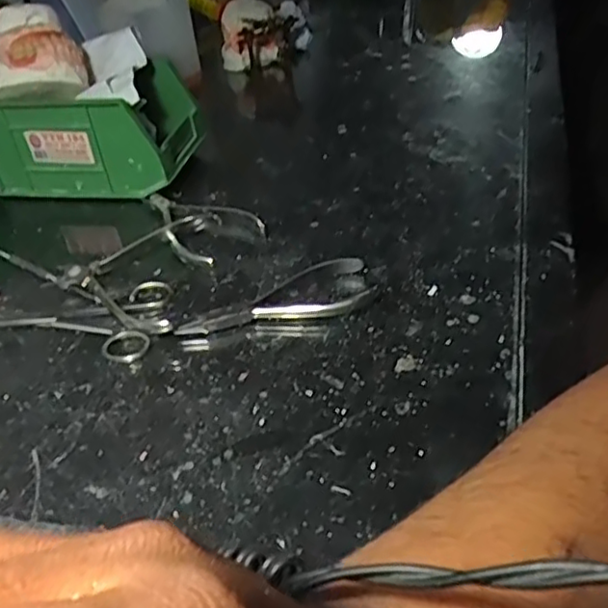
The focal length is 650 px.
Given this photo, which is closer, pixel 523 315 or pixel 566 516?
pixel 566 516

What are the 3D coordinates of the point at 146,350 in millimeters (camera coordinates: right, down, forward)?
(-95, 28, 390)

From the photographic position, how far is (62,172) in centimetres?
55.0

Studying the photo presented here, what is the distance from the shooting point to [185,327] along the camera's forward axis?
1.307 feet

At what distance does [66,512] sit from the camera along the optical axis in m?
0.305

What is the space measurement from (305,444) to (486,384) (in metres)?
0.100

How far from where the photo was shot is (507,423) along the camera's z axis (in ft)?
1.057

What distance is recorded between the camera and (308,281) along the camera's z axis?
42.3 cm

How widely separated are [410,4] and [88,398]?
1.373 meters

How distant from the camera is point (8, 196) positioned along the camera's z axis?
1.878 feet

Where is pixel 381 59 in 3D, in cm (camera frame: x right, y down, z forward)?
(9.5, -30.3, 79.5)

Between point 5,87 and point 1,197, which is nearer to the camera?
point 5,87

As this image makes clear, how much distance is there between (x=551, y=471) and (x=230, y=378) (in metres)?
0.196

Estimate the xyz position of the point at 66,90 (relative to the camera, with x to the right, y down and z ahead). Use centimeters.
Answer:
(-19.1, -17.2, 51.3)

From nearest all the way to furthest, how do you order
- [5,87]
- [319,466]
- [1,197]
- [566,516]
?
[566,516] < [319,466] < [5,87] < [1,197]

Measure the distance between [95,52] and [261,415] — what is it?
0.386m

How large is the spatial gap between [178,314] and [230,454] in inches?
4.72

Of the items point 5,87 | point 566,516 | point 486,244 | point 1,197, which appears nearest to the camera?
point 566,516

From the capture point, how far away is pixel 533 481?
21.0cm

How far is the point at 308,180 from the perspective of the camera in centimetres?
53.3

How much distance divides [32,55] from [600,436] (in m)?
0.487

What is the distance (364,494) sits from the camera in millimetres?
296

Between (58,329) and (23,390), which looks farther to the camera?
(58,329)
